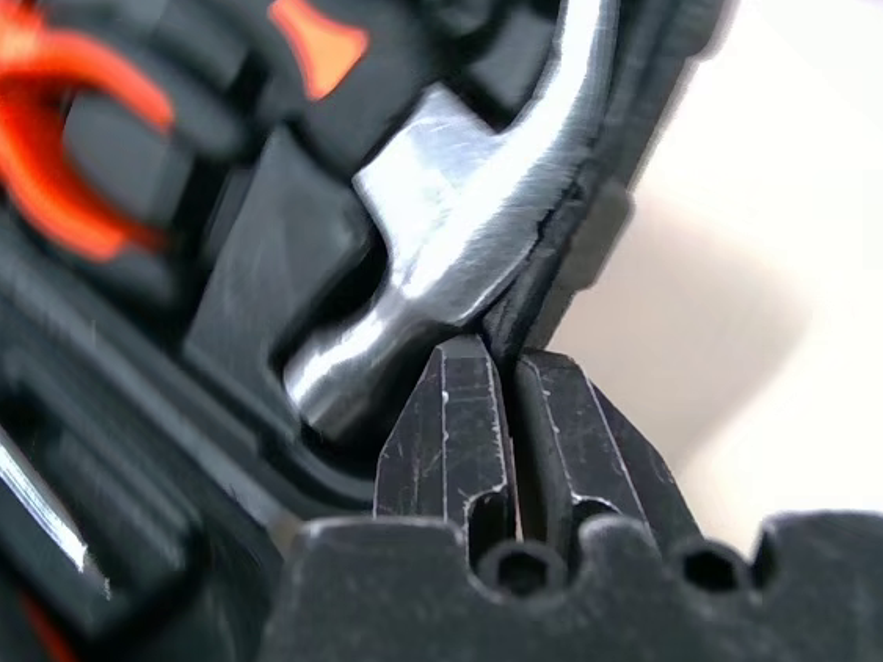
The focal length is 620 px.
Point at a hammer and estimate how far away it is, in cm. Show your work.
Position in the image: (469, 228)
Edges: (288, 395), (619, 18)
Size in the image = √((619 - 288)² + (395 - 18)²) = 502 px
Actual size ≈ 8.6 cm
Distance = focal length × actual size / size in the image = 620 × 8.6 / 502 = 10.6 cm
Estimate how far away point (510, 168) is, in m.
0.095
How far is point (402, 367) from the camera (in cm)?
10.8
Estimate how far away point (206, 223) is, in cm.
14.3
